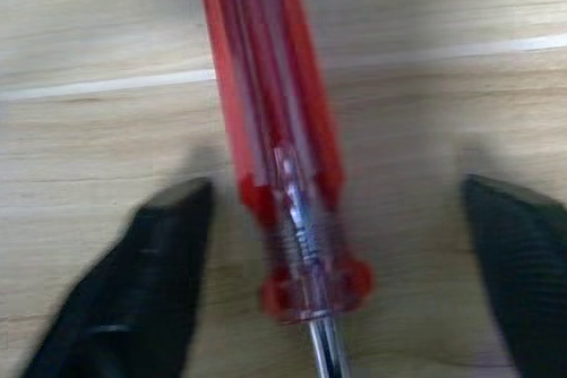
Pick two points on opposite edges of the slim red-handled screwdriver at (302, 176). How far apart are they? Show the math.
Actual size ~ 2.3 cm
Edges: (239, 190), (341, 169)
Size in pixels = sqrt((341 - 239)**2 + (190 - 169)**2) = 104 px
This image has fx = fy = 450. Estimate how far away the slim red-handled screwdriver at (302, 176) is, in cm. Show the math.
Distance = focal length * actual size / size in pixels = 450 * 2.3 / 104 = 10.0 cm
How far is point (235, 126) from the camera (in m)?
0.098
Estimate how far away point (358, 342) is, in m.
0.096
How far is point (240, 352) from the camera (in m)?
0.096
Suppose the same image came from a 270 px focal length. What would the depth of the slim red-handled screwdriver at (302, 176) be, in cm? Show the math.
Distance = focal length * actual size / size in pixels = 270 * 2.3 / 104 = 6.0 cm
